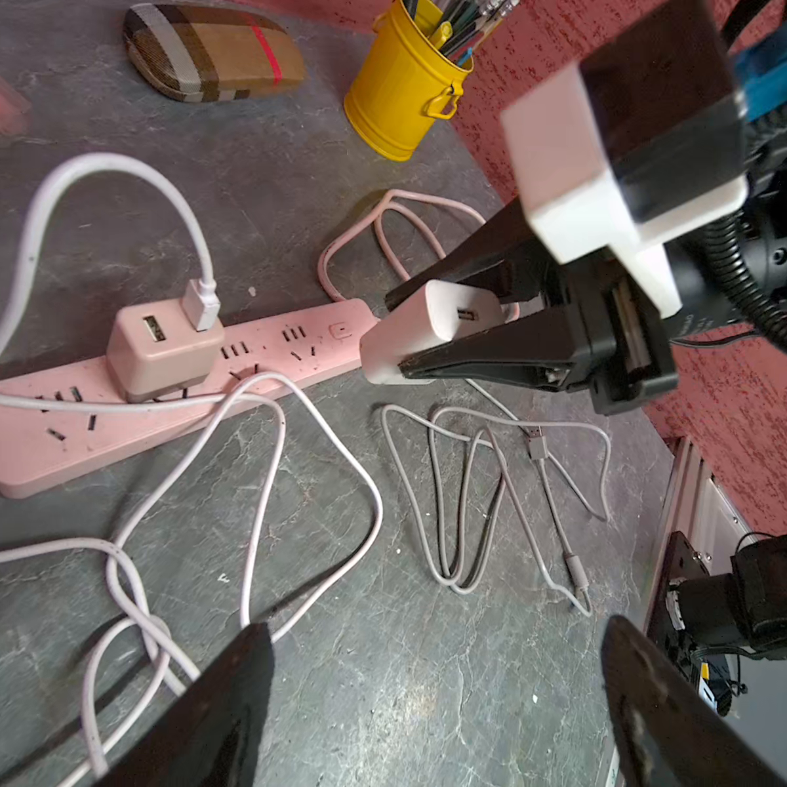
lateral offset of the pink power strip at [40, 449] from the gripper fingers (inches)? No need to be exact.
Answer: About 7in to the left, I think.
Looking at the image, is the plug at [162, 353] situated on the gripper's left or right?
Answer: For the plug at [162, 353], it's left.
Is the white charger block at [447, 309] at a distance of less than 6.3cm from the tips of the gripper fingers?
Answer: No
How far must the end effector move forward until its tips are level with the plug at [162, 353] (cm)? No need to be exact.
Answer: About 12cm.
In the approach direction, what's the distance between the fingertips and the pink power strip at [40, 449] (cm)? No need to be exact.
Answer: Approximately 10cm.
